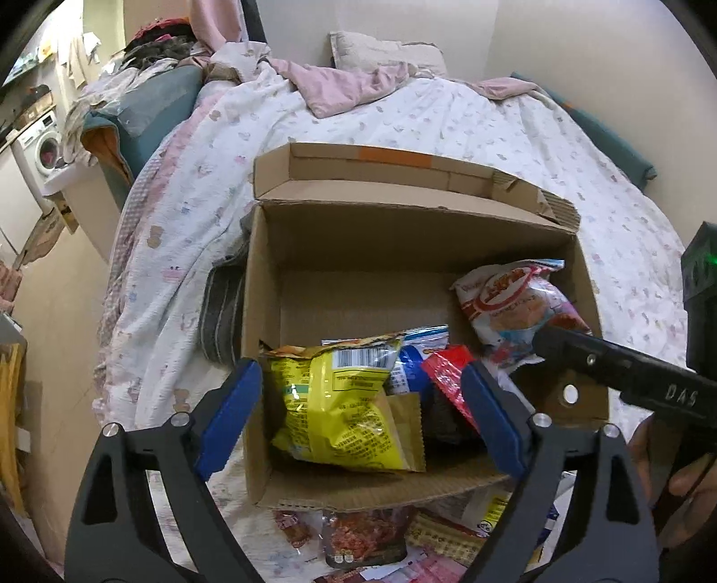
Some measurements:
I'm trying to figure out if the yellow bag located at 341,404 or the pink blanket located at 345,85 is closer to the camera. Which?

the yellow bag

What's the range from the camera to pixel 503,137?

58.9 cm

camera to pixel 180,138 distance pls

29.6 cm

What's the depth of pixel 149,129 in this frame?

27.3 cm

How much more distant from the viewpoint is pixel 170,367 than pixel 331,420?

8.7 cm

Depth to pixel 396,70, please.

66.3 cm

